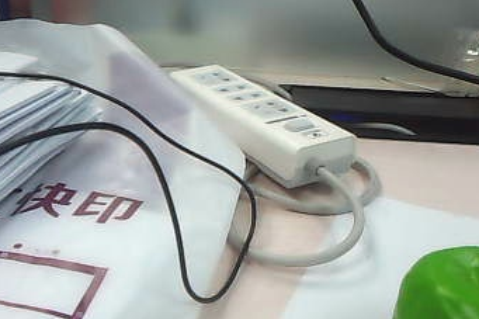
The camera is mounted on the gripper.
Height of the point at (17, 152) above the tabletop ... 0.060 m.
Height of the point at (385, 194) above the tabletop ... 0.000 m.
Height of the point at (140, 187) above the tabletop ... 0.030 m.
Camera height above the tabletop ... 0.242 m.
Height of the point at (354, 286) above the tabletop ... 0.000 m.
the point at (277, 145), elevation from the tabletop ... 0.037 m.
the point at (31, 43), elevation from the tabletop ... 0.077 m.
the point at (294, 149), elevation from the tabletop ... 0.040 m.
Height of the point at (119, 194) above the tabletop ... 0.029 m.
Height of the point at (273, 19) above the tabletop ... 0.052 m.
